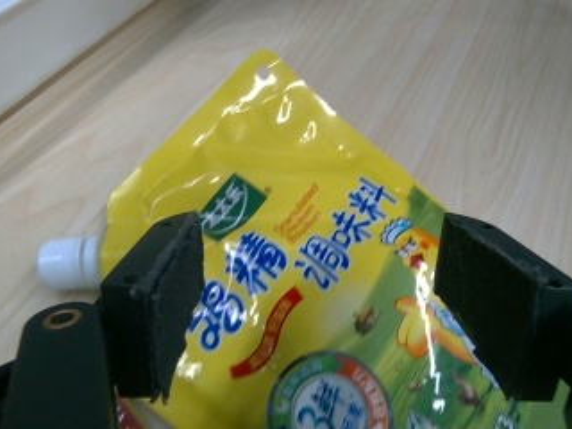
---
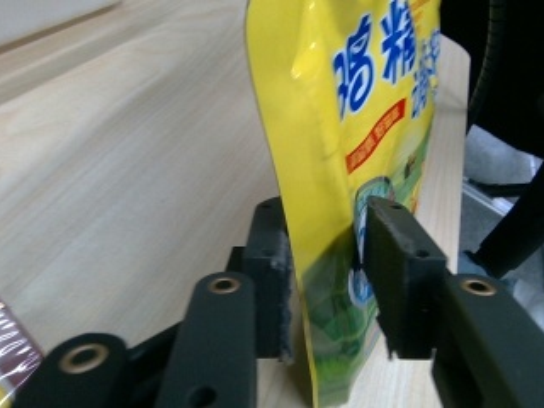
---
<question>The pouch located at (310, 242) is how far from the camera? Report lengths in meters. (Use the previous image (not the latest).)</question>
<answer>Approx. 0.159m</answer>
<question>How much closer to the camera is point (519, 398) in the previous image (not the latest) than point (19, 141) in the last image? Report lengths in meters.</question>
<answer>0.108m</answer>
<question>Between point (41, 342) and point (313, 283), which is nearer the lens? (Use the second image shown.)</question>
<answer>Point (313, 283)</answer>
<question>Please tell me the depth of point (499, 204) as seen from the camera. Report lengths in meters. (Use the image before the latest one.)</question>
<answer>Approx. 0.213m</answer>
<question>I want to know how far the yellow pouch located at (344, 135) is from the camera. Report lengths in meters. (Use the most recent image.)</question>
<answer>Approx. 0.088m</answer>
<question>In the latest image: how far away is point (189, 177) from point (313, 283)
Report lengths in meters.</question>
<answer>Approx. 0.128m</answer>
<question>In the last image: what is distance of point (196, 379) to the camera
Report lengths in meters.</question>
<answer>Approx. 0.050m</answer>
